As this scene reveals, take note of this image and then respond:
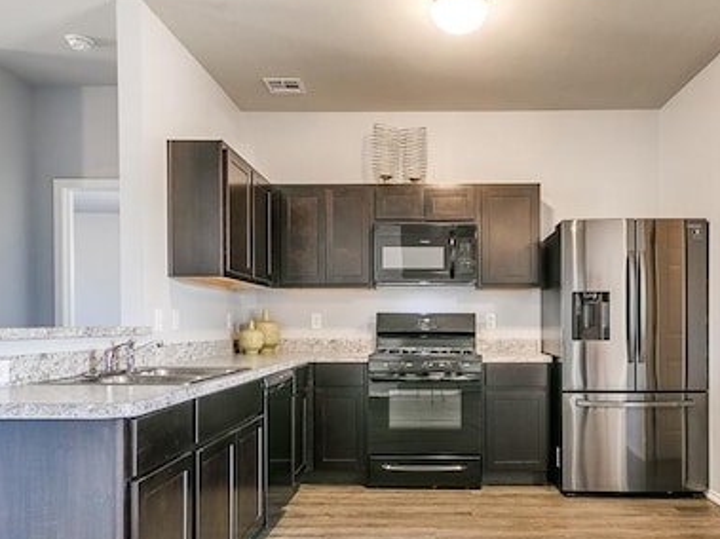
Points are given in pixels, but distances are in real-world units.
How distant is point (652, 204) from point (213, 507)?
3.74 metres

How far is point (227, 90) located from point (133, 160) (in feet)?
4.58

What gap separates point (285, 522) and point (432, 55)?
2.76 meters

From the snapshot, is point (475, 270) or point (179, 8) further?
point (475, 270)

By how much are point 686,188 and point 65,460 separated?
3865 millimetres

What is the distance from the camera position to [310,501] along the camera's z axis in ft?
11.5

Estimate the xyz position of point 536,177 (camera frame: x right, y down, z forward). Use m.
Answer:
(1.33, -0.68, 4.46)

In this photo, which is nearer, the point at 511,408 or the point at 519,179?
the point at 511,408

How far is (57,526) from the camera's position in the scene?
158 centimetres

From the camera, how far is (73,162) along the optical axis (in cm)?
441

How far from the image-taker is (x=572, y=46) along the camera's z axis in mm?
3426

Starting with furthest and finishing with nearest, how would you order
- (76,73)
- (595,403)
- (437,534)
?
1. (76,73)
2. (595,403)
3. (437,534)

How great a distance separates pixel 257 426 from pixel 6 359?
108 cm

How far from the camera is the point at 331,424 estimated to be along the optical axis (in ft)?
12.8

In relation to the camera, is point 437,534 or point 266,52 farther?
point 266,52

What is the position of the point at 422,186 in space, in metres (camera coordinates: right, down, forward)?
(0.45, -0.55, 4.17)

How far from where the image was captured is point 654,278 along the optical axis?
3.48m

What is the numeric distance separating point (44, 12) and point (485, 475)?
11.8ft

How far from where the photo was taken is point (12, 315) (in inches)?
160

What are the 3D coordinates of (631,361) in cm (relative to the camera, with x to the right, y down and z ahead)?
(166, 56, 346)

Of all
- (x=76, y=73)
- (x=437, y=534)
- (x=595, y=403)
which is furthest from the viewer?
(x=76, y=73)

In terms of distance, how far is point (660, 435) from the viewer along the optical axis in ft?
11.1

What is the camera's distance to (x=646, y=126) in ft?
14.5
